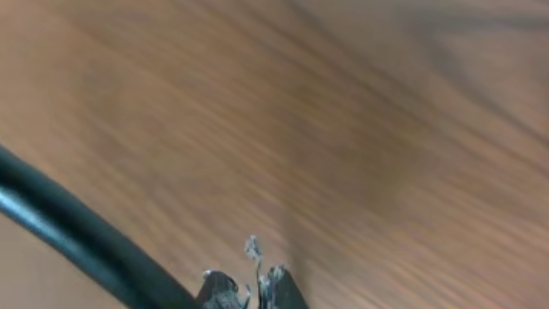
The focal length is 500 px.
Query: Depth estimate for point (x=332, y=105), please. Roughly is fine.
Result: It's about 32 centimeters away.
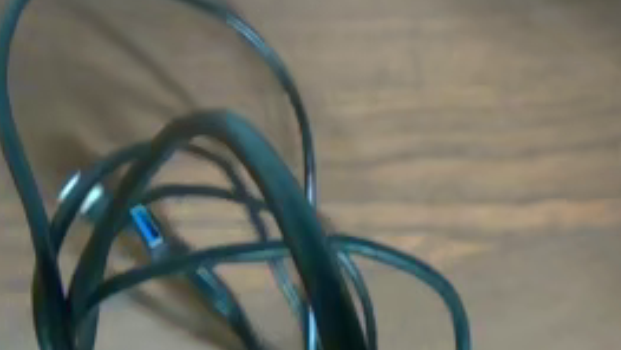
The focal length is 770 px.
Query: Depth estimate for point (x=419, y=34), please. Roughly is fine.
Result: It's about 41 centimeters away.
